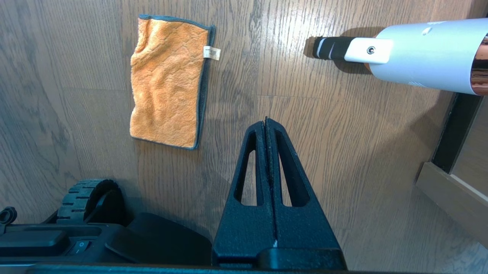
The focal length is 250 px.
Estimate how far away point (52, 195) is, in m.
0.568
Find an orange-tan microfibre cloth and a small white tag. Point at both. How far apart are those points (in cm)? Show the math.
Orange-tan microfibre cloth: at (170, 66), depth ≈ 44.6 cm
Small white tag: at (211, 51), depth ≈ 43.6 cm
Offset in the image plane ≈ 7.8 cm
Depth offset = 44.6 - 43.6 = 1.0 cm
Total distance = √(offset in the image plane² + depth offset²) = √(7.8² + 1.0²) = 7.9 cm
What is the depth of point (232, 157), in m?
0.517
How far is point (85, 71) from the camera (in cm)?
46.3
